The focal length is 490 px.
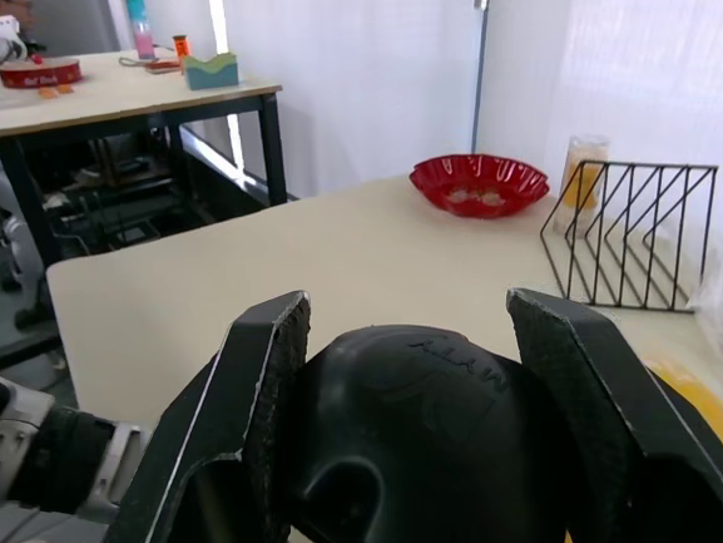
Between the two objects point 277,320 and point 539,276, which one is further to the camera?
point 539,276

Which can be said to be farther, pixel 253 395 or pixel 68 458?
pixel 68 458

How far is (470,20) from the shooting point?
1151 mm

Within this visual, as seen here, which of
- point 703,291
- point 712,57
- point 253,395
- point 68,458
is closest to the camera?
point 253,395

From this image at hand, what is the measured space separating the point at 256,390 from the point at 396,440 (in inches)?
0.77

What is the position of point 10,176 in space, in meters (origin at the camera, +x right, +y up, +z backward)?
(-0.909, 0.247, -1.261)

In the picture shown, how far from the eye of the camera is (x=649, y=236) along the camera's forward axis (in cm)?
78.0

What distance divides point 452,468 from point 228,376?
0.032 metres

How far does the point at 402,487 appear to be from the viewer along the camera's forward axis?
0.061 m

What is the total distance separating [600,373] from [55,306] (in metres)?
0.761

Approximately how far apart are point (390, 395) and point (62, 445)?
0.321m

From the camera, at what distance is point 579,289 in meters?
0.660

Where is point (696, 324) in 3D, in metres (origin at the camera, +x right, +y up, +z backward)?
(0.406, -0.064, -0.589)

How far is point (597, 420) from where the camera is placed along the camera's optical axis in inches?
2.49

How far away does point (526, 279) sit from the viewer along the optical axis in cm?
68.6

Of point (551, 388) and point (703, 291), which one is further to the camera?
point (703, 291)

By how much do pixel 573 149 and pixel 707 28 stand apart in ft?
0.946

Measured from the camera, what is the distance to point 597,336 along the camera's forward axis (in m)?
0.071

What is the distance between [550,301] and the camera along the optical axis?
84 mm

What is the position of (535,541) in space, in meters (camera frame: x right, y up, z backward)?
(0.022, -0.034, -0.061)

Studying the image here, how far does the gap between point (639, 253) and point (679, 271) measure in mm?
61

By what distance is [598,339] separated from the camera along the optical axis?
2.76 inches

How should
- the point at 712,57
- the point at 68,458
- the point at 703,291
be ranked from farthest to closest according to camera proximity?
the point at 712,57 → the point at 703,291 → the point at 68,458
